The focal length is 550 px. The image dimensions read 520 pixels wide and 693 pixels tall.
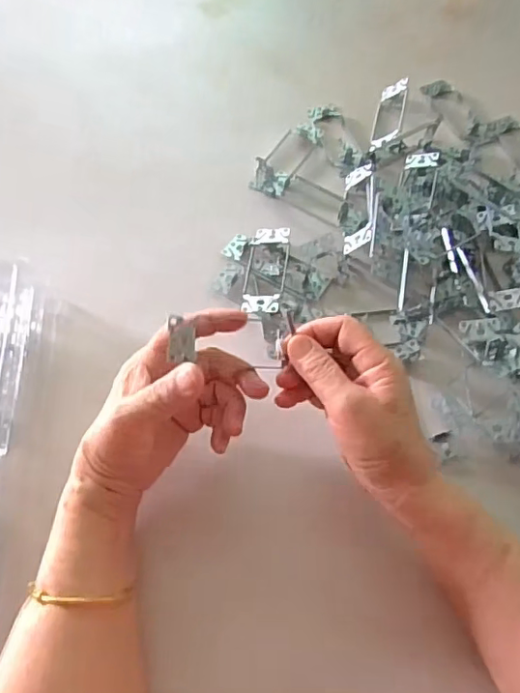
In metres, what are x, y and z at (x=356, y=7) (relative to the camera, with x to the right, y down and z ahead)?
(0.122, -0.432, 0.705)

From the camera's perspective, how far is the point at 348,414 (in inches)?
14.25

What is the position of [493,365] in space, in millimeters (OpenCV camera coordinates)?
(190, 16, 450)

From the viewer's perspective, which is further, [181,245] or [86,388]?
[181,245]

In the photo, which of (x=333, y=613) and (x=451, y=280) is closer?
(x=333, y=613)

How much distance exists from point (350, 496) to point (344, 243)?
240mm

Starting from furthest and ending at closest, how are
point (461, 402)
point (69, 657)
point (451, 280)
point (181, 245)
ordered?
1. point (181, 245)
2. point (451, 280)
3. point (461, 402)
4. point (69, 657)

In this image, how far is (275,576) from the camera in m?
0.421

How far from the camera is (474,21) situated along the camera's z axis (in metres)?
0.683

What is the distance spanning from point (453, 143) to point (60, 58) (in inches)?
18.55

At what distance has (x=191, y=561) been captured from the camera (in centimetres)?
41.8

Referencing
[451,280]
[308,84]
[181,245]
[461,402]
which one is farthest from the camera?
[308,84]

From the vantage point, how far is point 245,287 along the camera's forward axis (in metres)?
0.509

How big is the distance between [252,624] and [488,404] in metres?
0.253

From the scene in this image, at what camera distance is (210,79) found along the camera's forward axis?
0.647m

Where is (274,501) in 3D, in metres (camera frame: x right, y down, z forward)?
(0.011, 0.122, 0.435)

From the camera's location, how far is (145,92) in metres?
0.639

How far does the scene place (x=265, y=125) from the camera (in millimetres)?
614

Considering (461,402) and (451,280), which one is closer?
(461,402)

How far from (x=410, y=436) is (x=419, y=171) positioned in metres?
0.319

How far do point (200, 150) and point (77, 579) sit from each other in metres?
0.448

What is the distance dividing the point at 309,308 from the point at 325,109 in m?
0.260

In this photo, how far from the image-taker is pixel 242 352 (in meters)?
0.486
